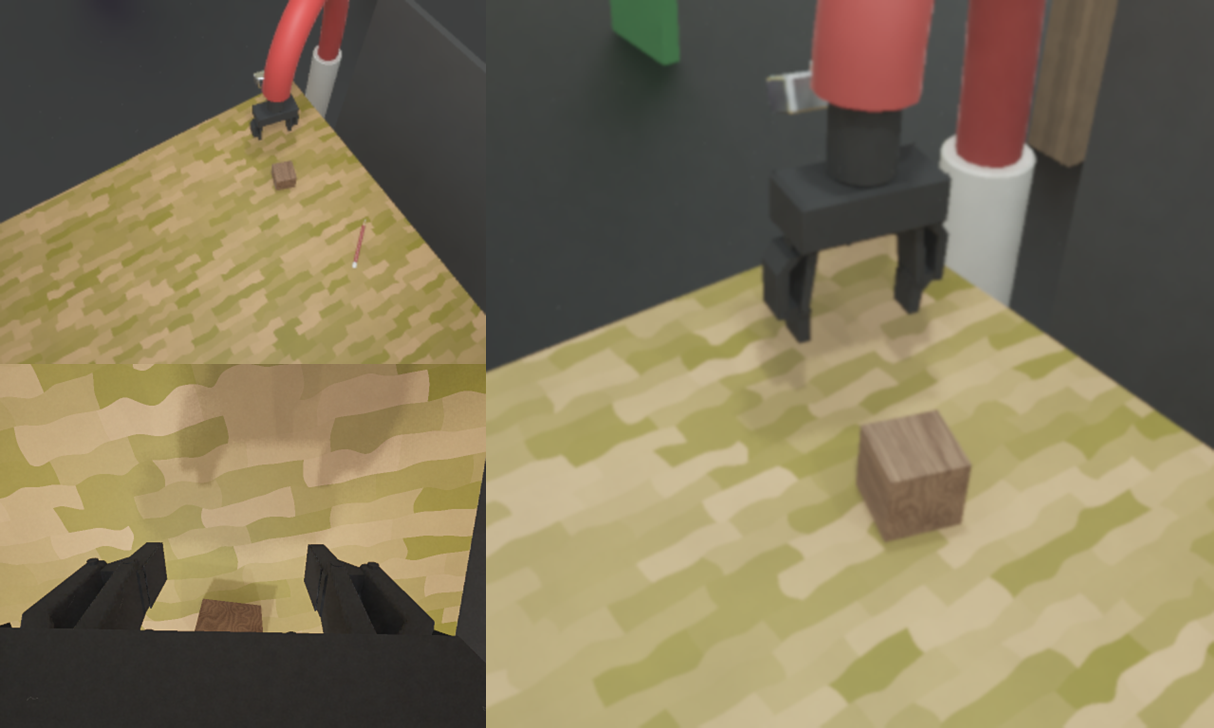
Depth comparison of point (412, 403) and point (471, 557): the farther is point (471, 557).
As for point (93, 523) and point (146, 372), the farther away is point (93, 523).
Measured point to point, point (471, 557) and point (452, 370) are 25 in apart.
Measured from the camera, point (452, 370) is 6 in away.
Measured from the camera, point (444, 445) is 7 in away.
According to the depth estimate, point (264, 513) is 8 in from the camera.
